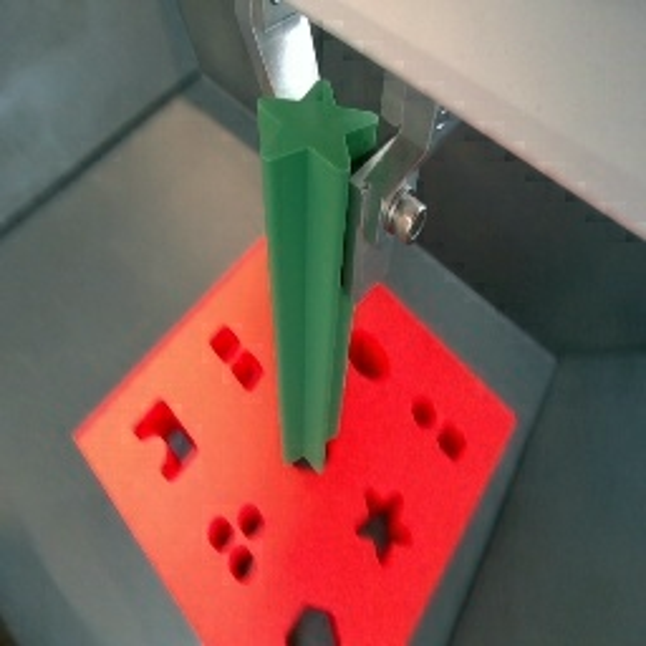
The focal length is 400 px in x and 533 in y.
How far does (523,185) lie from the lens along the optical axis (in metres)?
0.333

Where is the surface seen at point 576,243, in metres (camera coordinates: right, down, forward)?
(0.217, -0.050, 0.324)

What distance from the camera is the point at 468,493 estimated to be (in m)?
0.274

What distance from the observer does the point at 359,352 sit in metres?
0.334

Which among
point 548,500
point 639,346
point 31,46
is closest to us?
point 548,500

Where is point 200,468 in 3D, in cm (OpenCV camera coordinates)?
(-7.9, 7.5, 27.1)

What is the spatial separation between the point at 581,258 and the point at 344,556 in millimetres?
265

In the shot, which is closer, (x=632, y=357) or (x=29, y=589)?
(x=29, y=589)

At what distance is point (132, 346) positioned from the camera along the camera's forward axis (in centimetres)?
35.7

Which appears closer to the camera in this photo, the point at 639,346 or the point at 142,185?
the point at 639,346

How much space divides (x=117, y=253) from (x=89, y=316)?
0.057 m

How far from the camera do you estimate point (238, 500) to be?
0.264 m

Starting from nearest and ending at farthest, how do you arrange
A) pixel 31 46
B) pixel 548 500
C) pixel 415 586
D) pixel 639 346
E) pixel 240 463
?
pixel 415 586 < pixel 240 463 < pixel 548 500 < pixel 639 346 < pixel 31 46

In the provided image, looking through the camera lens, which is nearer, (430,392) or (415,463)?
(415,463)

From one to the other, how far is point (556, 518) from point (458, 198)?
21.8 cm

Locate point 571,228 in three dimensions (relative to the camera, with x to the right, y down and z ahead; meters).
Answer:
(0.211, -0.059, 0.322)

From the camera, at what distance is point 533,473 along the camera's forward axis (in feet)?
1.042

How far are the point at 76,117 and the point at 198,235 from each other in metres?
0.174

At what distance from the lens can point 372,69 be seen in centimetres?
37.4

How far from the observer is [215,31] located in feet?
1.532

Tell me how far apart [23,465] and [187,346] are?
154 mm

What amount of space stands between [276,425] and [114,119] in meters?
0.350

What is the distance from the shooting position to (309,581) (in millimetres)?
248
